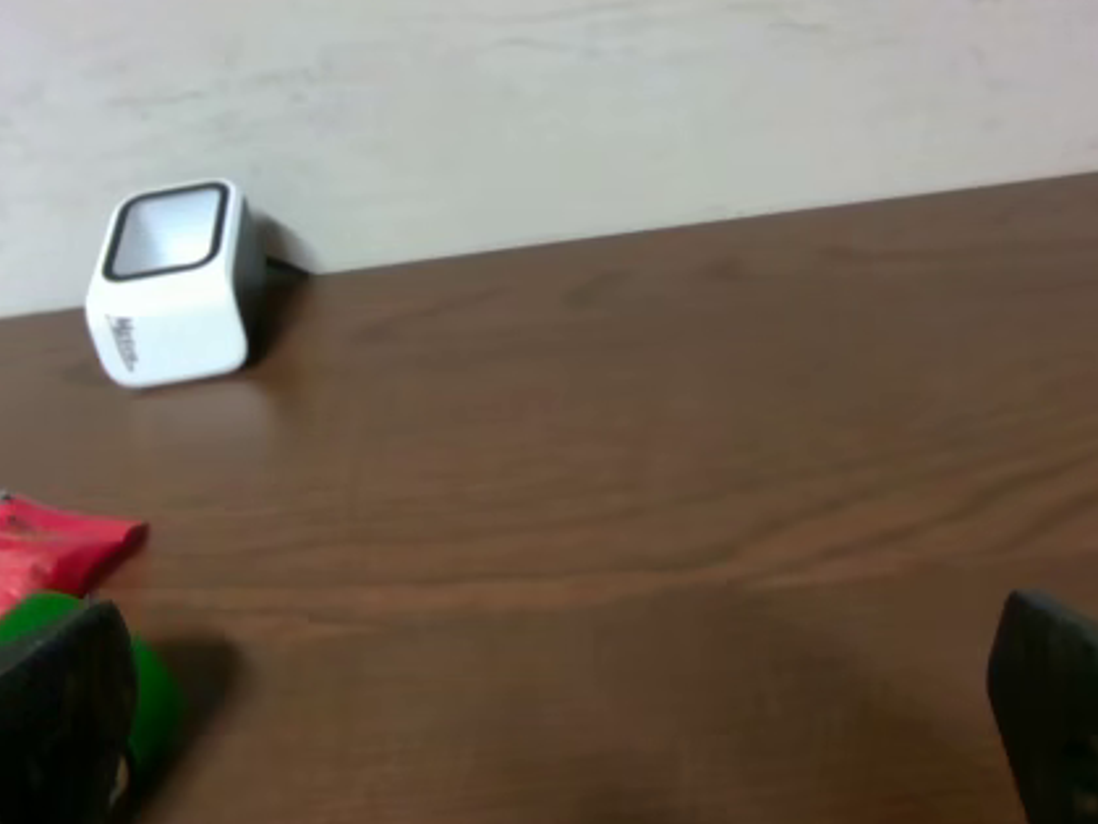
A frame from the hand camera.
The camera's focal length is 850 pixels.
**Question:** Suppose someone pokes the white cube scanner seen at (173, 302) so it slides left in the picture; does it go toward the centre or away from the centre of the frame?
A) away from the centre
B) toward the centre
**Answer:** A

**Question:** Relative to the white cube scanner seen at (173, 302), is steering to the right a move away from or toward it?
A) away from
B) toward
**Answer:** A

